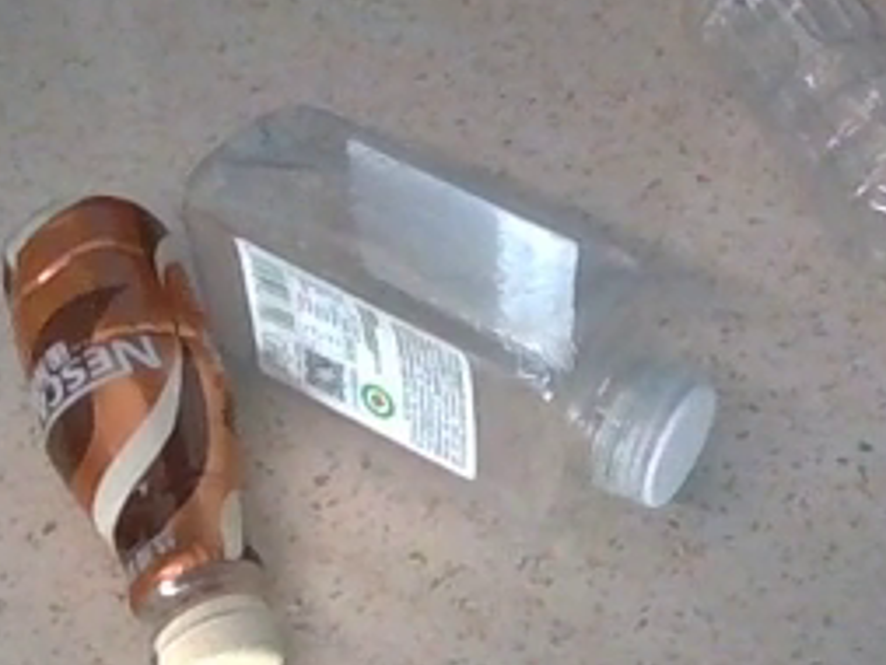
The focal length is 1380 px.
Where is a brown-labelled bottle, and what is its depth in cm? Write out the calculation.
Location: (124, 414)
Edge pixels: (63, 483), (233, 427)
Size in the image = √((233 − 63)² + (483 − 427)²) = 179 px
True size ≈ 5.0 cm
Depth = focal length × true size / size in the image = 1380 × 5.0 / 179 = 38.5 cm
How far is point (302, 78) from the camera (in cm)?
57.7
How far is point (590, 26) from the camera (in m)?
0.592
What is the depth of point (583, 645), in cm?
38.7
